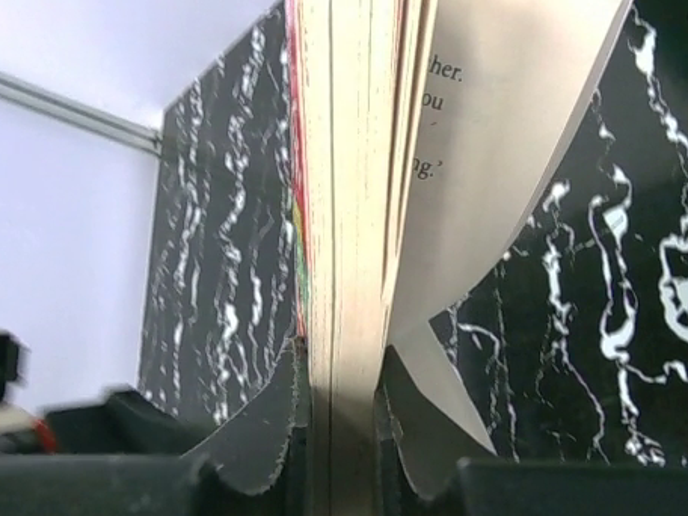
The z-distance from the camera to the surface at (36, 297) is 0.84 metres.
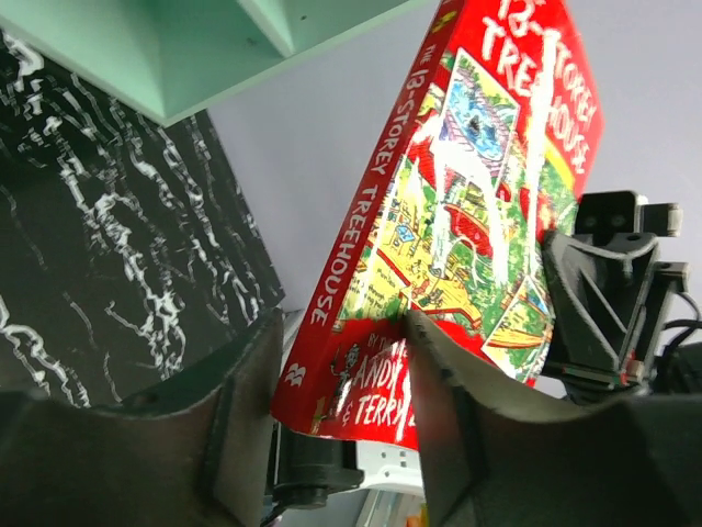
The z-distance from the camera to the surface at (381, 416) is 0.13 metres.
